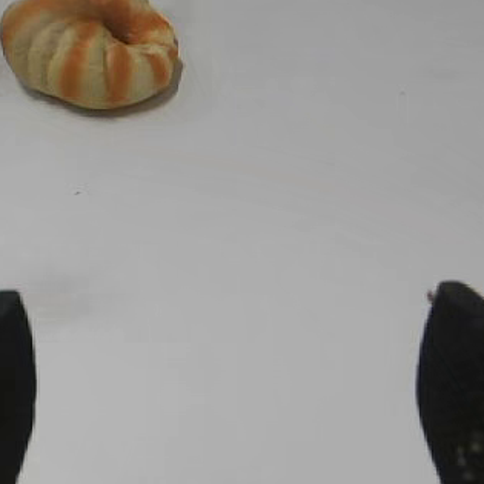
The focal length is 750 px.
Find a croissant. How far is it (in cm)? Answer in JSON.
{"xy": [85, 42], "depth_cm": 40.6}
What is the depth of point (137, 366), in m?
0.33
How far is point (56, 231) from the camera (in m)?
0.37
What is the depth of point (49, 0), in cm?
41.2
